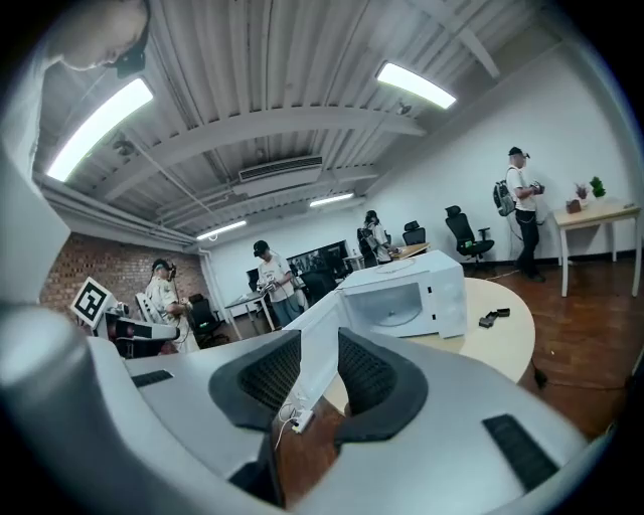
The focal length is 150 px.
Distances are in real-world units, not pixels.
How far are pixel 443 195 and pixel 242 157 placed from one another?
364.9 cm

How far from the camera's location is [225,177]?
233.7cm

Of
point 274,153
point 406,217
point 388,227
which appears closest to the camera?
point 274,153

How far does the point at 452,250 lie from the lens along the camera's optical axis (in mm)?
2415

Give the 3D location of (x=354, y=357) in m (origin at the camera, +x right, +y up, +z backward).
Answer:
(0.020, -0.060, -0.079)

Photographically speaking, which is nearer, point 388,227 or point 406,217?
point 406,217

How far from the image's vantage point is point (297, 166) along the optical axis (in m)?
2.283

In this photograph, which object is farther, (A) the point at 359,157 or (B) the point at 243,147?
(A) the point at 359,157

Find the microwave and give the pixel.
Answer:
[415, 294]

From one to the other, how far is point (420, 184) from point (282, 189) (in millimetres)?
2975

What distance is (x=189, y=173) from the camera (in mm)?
1823

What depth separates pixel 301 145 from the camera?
2.159 meters

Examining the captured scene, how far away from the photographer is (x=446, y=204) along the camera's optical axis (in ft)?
7.657

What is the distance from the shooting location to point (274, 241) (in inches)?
169.68

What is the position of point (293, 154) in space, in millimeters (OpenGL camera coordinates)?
(-481, 1768, -2346)

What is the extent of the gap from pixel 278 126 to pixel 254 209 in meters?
2.881

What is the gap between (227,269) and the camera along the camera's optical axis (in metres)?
4.042

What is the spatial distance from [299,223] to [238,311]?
3.011 metres
